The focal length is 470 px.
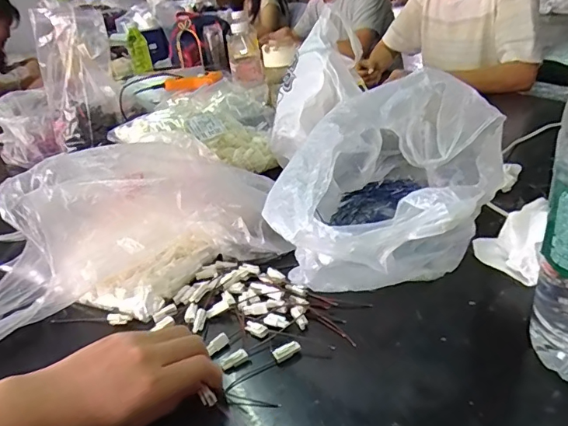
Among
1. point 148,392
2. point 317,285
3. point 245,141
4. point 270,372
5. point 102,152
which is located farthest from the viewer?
point 245,141

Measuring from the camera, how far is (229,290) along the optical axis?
0.550 meters

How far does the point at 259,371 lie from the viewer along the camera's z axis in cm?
43.7

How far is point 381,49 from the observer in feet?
5.553

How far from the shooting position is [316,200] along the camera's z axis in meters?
0.462

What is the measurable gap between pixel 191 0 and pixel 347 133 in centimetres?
224.3

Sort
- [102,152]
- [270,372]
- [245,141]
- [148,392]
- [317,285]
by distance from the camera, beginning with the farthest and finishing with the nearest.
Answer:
1. [245,141]
2. [102,152]
3. [317,285]
4. [270,372]
5. [148,392]

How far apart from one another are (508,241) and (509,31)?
0.921 m

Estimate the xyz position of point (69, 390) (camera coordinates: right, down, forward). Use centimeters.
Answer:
(-16.3, 13.5, 35.4)

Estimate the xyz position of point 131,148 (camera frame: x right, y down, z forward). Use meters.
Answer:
(-0.200, -0.085, 0.610)

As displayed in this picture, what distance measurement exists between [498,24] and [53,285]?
1234 millimetres

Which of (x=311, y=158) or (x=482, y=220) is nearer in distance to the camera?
(x=311, y=158)

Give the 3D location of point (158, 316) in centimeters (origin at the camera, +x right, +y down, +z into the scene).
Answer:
(-14.2, 11.6, 52.5)

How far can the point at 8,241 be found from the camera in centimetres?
75.9

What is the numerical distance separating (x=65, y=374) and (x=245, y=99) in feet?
2.510

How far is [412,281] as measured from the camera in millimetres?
521

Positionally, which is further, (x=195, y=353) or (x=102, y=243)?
(x=102, y=243)

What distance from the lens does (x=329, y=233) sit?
0.434 metres

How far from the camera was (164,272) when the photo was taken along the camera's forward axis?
1.815 ft

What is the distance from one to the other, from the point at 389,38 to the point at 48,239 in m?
1.470

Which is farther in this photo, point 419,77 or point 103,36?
point 103,36

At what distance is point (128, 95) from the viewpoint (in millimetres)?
1149

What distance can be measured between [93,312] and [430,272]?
39.6cm
